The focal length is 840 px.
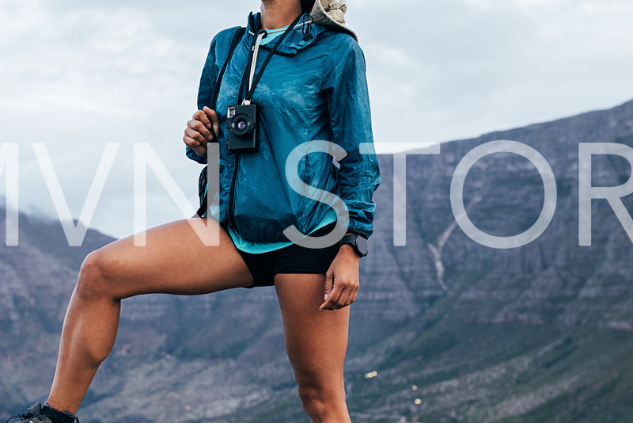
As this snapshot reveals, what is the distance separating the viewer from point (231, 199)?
4.10m

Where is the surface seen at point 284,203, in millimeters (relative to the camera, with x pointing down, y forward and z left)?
(-37, 3968, 155)

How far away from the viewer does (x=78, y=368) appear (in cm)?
402

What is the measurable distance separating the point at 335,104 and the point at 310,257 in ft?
2.58

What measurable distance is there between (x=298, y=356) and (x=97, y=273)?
1047 mm

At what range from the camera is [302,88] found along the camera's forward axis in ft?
13.6

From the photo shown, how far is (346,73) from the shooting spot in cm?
417

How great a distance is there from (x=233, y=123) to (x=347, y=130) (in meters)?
0.56

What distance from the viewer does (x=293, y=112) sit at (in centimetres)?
411

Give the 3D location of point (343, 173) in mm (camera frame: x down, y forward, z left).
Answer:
(-191, 4137, -132)

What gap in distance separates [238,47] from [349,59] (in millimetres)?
632

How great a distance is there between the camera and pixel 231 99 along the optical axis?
4.21 m

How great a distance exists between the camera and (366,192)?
4064 millimetres

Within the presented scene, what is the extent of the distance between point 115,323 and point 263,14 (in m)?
1.78

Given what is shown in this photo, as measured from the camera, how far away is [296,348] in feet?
13.4

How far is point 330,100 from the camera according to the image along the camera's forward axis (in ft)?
13.8

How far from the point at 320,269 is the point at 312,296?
0.13m

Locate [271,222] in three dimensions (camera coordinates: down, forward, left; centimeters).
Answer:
(5, 397, 22)
